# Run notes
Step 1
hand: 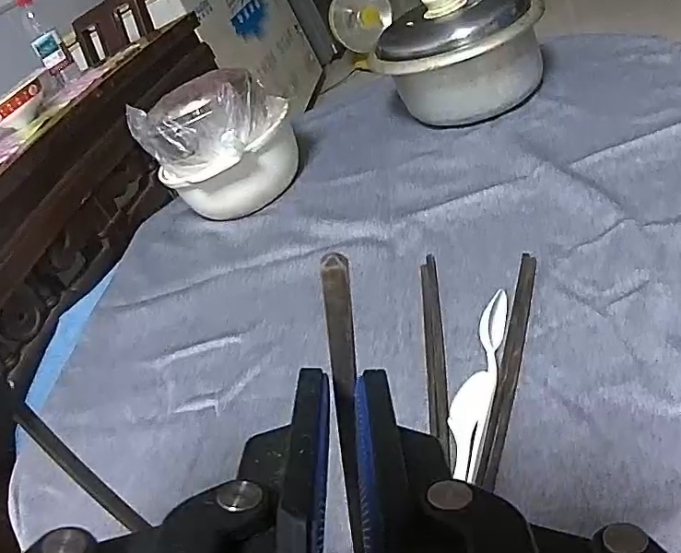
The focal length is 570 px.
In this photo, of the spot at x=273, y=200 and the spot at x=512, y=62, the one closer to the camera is the spot at x=512, y=62.
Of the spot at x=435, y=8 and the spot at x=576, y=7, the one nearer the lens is the spot at x=435, y=8.
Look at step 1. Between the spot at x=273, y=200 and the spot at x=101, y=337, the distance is 26.0 cm.
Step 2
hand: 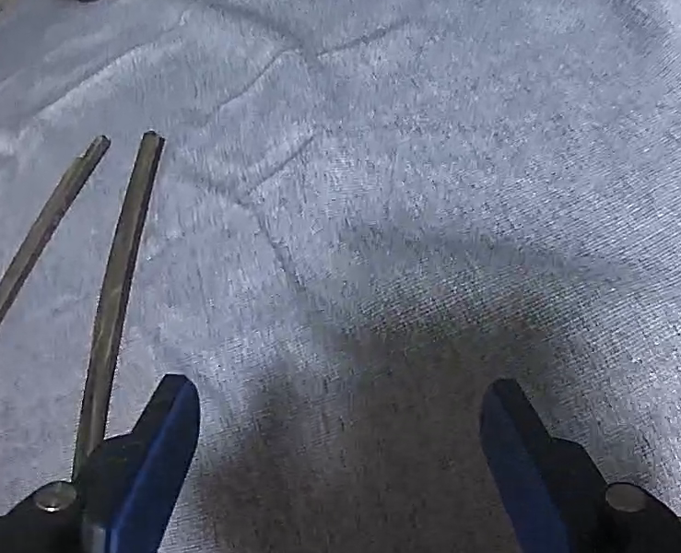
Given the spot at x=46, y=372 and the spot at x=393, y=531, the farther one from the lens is the spot at x=46, y=372.
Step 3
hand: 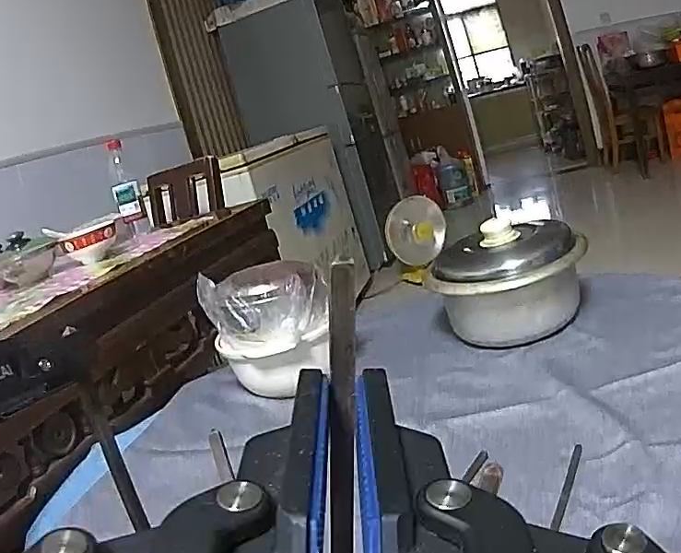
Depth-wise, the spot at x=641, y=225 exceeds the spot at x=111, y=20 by 40.1 cm.
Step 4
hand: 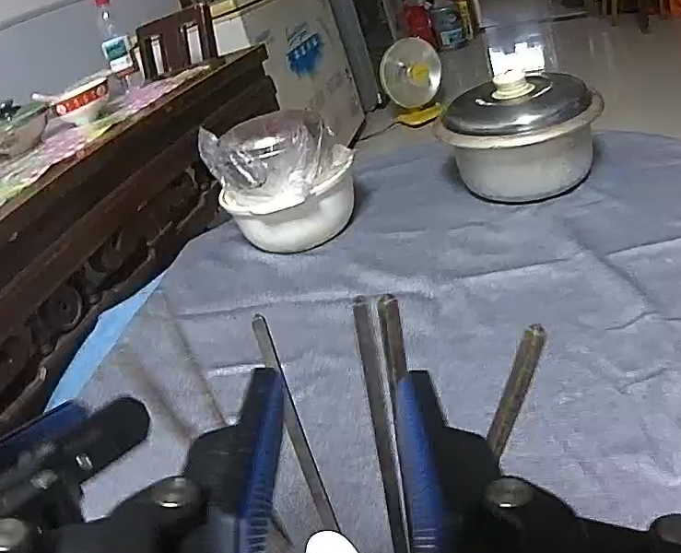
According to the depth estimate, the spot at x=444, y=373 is 47.1 cm from the camera.
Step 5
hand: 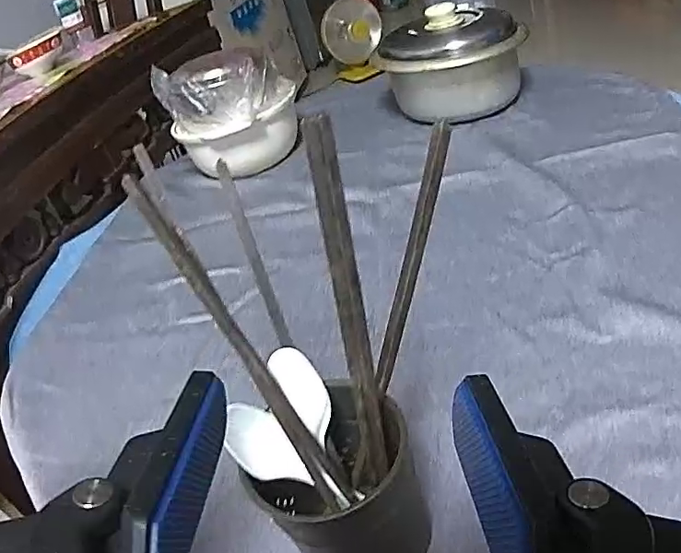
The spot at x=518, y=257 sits 47.5 cm from the camera.
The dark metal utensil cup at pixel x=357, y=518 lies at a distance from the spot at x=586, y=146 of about 51.1 cm.
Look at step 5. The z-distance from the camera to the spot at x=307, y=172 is 71.5 cm.
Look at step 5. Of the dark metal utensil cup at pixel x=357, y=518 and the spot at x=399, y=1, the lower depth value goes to the dark metal utensil cup at pixel x=357, y=518.
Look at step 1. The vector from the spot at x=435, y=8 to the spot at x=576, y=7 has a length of 221.3 cm.
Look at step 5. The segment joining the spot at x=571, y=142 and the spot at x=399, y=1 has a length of 398.5 cm.
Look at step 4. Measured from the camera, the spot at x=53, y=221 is 63.3 cm away.
